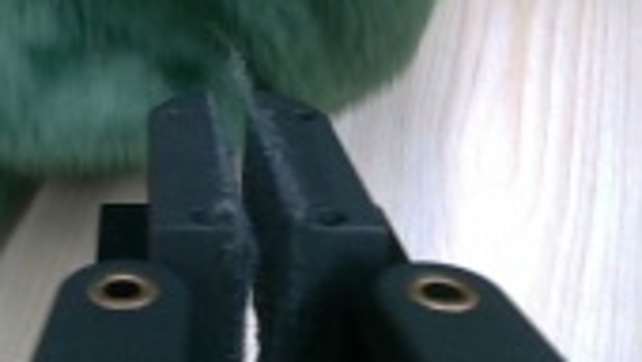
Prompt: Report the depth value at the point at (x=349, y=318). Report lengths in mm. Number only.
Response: 81

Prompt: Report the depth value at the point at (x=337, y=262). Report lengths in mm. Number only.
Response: 81

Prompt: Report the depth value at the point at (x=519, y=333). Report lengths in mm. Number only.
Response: 71

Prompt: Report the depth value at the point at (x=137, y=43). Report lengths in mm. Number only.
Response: 130

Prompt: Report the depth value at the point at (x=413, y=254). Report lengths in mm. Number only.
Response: 183

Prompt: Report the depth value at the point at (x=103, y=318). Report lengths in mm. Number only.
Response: 67

